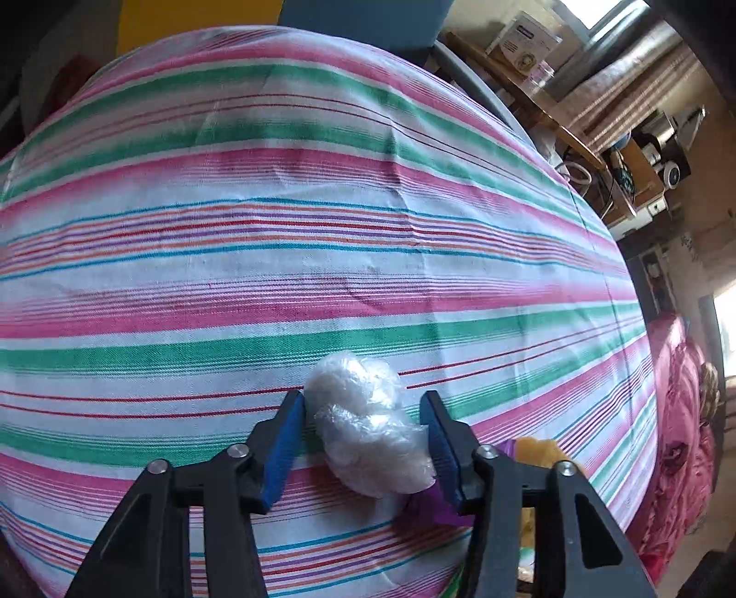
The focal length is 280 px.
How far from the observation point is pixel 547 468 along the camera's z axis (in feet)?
0.223

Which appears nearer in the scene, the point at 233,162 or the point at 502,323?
the point at 233,162

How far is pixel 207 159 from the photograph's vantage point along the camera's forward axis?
0.429 feet

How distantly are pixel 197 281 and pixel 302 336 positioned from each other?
5.8cm

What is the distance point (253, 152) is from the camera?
0.140 m

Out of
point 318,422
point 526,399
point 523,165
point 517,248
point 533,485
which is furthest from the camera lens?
point 523,165

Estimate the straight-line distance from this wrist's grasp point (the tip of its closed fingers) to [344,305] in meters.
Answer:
0.044

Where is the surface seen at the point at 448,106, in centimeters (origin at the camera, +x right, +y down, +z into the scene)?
(7.9, -19.4, 19.3)

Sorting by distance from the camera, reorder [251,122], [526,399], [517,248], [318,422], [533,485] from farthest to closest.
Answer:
[517,248], [526,399], [251,122], [318,422], [533,485]

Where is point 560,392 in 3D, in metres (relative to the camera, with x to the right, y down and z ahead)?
(0.162, 0.058, 0.183)

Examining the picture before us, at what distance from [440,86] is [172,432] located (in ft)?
1.060

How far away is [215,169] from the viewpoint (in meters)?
0.133

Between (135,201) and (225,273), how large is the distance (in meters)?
0.079

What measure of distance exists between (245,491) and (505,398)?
159mm

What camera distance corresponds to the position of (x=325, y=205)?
0.153 metres

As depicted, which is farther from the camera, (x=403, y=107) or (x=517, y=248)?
(x=517, y=248)

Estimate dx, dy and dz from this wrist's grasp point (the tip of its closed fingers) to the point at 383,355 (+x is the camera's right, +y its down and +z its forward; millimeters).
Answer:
(11, -17, 11)

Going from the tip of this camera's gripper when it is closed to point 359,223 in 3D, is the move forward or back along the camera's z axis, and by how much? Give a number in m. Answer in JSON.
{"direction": "forward", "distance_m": 0.027}

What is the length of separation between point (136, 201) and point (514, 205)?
0.299 metres

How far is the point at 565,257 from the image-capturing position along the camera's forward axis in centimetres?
24.0

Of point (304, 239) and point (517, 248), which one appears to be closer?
point (304, 239)

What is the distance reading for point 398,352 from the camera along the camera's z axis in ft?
0.473

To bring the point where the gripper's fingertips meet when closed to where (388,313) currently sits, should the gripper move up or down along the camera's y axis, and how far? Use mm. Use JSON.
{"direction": "up", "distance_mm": 39}

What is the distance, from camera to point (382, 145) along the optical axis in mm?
170

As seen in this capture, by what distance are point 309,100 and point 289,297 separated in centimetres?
13.0

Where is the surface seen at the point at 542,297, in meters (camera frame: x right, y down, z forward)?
(0.151, -0.020, 0.202)

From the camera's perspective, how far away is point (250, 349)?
119 mm
